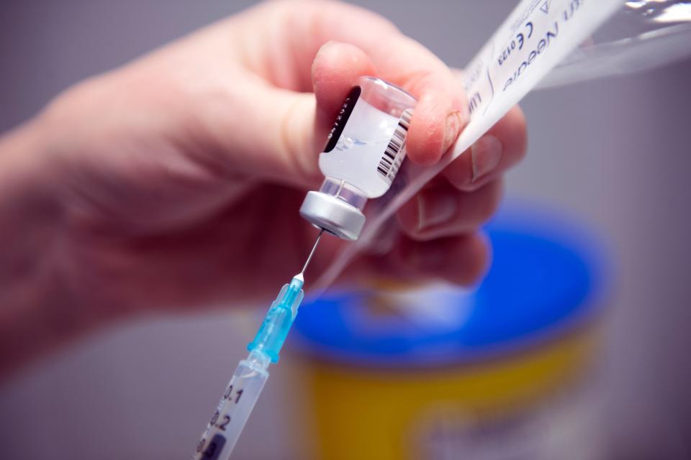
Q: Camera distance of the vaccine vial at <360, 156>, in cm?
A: around 18.4 centimeters
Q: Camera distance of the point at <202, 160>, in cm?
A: around 25.6 centimeters
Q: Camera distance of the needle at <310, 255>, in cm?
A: around 19.4 centimeters
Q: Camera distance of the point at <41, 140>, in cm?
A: around 28.6 centimeters
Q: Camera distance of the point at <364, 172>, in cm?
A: around 18.5 centimeters
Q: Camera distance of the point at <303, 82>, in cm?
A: around 25.6 centimeters
